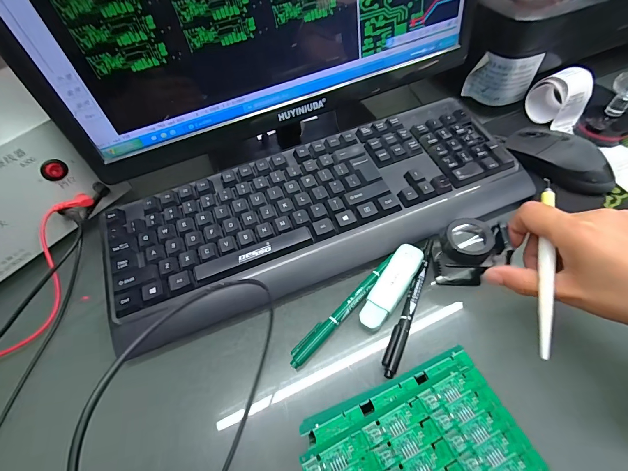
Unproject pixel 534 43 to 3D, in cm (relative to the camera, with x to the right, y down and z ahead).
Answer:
(26.1, -22.7, 37.7)

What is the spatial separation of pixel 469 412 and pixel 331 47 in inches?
22.47

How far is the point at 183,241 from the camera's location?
1.018 feet

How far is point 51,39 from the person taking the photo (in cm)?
24.3

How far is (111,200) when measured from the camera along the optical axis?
38.3 cm

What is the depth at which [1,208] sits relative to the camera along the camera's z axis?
29.8 cm

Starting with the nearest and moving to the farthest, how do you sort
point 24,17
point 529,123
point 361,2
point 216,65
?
point 24,17 → point 361,2 → point 529,123 → point 216,65

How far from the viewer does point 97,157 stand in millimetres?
311

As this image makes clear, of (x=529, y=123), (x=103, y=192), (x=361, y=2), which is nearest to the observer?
(x=361, y=2)

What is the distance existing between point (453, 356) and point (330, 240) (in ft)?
0.470

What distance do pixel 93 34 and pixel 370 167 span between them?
268mm

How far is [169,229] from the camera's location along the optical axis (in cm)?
31.8

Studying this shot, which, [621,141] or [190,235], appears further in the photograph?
[621,141]

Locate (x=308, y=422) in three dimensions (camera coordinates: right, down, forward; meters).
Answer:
(-0.004, 0.126, 0.214)

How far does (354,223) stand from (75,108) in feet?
0.887

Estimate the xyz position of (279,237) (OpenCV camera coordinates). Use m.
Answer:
(-0.033, 0.002, 0.308)

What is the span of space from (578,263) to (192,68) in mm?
631

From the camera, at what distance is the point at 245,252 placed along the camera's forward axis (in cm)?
30.0

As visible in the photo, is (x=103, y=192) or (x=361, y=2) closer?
(x=361, y=2)

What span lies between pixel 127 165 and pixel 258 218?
15.8 centimetres

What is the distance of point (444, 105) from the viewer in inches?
15.75

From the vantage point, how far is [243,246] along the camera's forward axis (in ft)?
1.001
